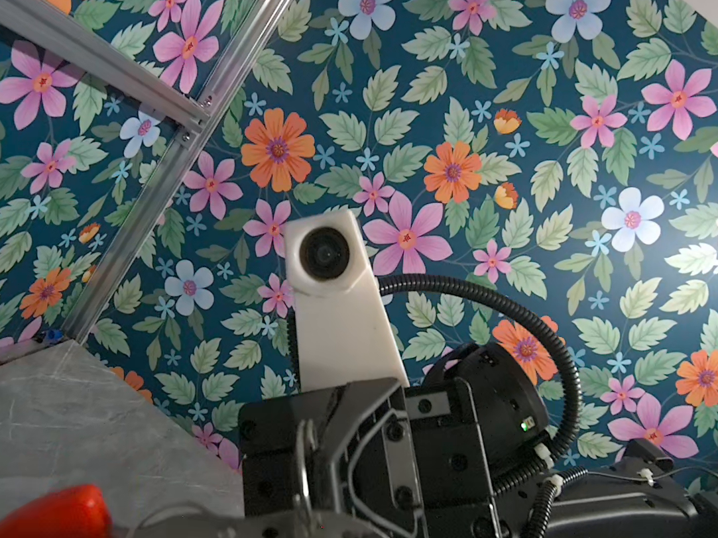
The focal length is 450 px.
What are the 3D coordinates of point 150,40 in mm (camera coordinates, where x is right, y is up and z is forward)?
(-240, 243, 517)

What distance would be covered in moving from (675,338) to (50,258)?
0.922 metres

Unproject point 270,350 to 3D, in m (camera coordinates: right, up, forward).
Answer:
(-0.154, -0.132, 0.746)

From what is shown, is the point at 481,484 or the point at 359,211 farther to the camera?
the point at 359,211

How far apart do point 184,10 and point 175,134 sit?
18.9 cm

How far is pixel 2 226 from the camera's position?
47.9cm

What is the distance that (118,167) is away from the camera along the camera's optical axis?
1.995ft

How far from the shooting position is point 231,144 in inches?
28.30

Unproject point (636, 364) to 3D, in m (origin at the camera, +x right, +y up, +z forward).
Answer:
(0.435, -0.145, 0.717)

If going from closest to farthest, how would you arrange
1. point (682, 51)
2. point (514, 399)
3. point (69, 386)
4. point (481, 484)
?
point (481, 484), point (514, 399), point (69, 386), point (682, 51)

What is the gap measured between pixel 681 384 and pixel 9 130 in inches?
36.99

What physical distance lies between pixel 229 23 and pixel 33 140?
0.313 m

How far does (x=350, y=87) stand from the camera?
70.3 cm

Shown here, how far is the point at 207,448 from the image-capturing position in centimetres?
70.6

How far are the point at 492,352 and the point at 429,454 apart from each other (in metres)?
0.093

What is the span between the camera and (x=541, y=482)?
0.268m

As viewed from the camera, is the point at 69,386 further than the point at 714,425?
No

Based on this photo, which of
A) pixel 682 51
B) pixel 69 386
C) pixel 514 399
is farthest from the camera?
pixel 682 51

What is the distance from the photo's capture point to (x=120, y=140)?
57.9 cm

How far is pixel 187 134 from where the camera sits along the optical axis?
68.9 cm

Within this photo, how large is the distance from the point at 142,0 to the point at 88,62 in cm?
9.8

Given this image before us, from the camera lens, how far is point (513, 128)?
0.697 metres

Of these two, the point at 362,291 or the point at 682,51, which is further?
the point at 682,51
